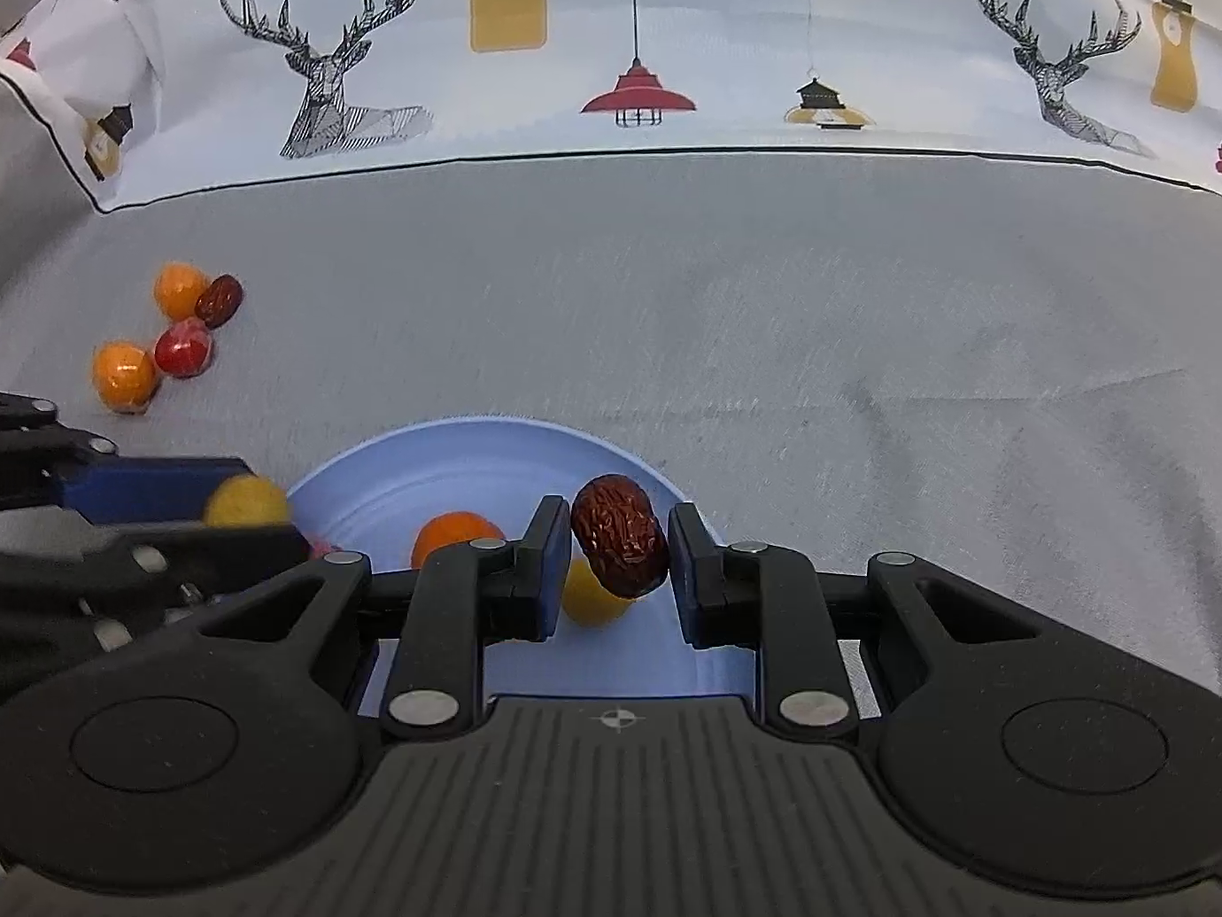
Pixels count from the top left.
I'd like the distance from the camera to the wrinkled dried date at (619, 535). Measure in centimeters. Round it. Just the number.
13

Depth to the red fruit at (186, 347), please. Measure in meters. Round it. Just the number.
0.29

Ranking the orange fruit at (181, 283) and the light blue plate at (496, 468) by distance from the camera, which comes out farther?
orange fruit

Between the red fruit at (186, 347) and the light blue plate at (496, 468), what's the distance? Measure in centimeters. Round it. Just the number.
19

